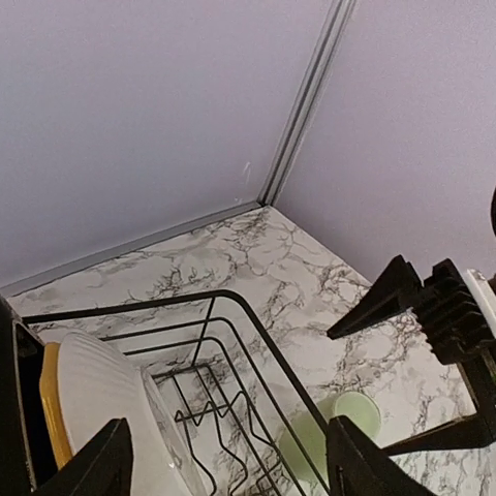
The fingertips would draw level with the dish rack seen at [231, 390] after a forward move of 9 inches.
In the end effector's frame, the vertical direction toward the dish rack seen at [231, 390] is down.
